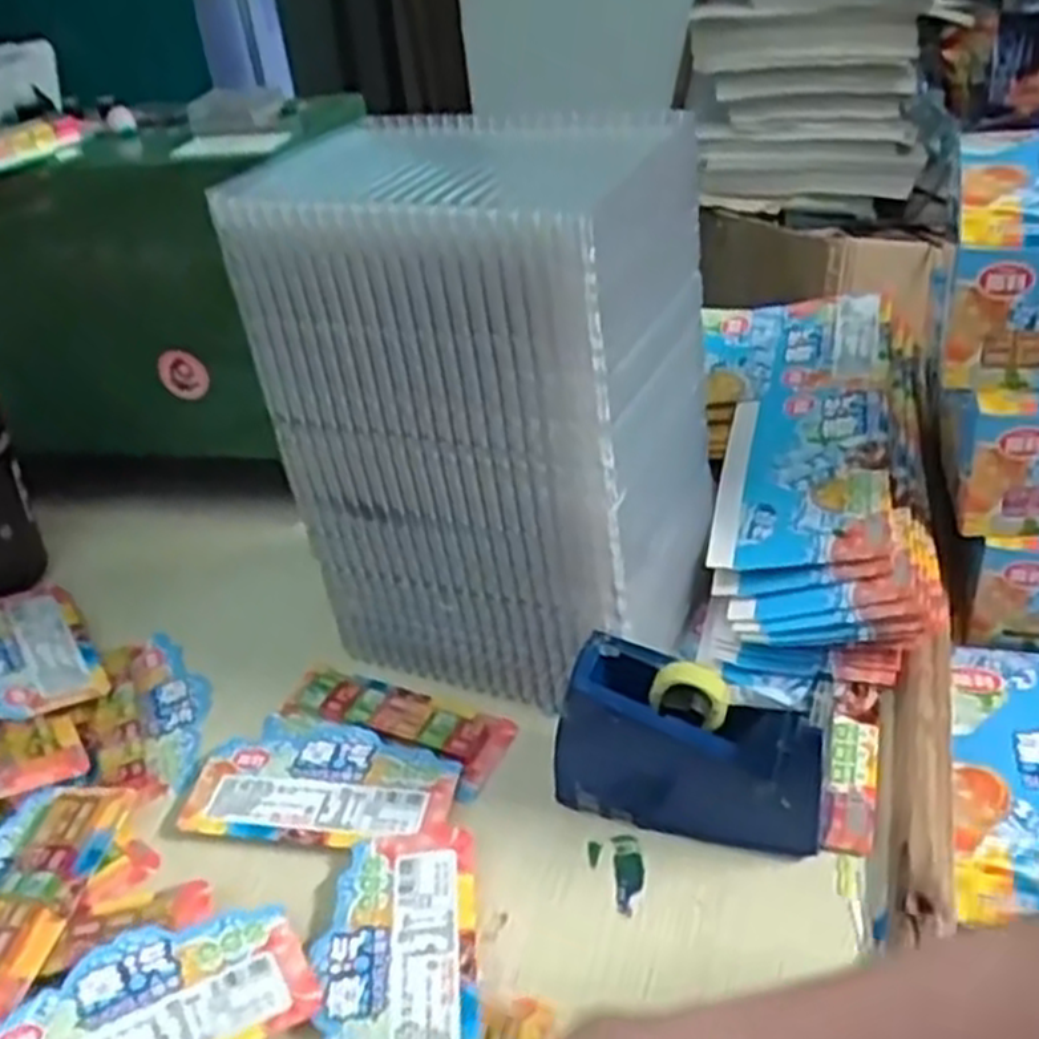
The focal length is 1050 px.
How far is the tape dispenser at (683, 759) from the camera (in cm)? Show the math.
Endpoints: (560, 714), (821, 786)
True span ≈ 13.6 cm
Span in pixels = sqrt((821 - 560)^2 + (786 - 714)^2) = 271 px
Depth = focal length * true span / span in pixels = 1050 * 13.6 / 271 = 52.7 cm
